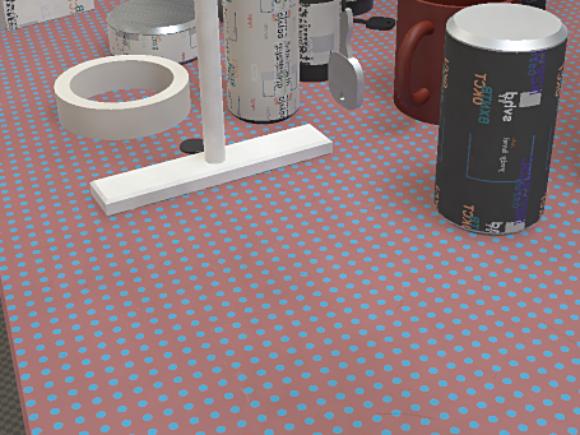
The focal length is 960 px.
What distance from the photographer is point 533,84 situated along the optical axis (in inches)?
20.07

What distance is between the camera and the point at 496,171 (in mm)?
537

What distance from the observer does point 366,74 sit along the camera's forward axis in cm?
76.4

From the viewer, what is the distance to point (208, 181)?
61.1 cm

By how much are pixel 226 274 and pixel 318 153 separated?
0.468 feet

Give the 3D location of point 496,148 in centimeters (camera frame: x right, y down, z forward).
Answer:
(11.4, -3.8, 52.9)

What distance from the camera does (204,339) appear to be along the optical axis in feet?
1.601

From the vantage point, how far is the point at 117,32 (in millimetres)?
771

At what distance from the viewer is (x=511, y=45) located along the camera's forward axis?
499 mm

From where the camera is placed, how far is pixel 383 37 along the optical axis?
830mm

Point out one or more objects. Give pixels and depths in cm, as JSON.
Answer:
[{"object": "bottle", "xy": [318, 5], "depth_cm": 71.9}, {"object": "can", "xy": [154, 28], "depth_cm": 76.1}]

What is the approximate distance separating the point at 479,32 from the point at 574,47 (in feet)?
1.080

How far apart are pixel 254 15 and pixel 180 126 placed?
101mm

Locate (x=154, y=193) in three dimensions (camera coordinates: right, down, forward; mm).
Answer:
(-84, -15, 595)

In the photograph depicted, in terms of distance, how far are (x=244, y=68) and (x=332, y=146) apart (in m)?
0.085
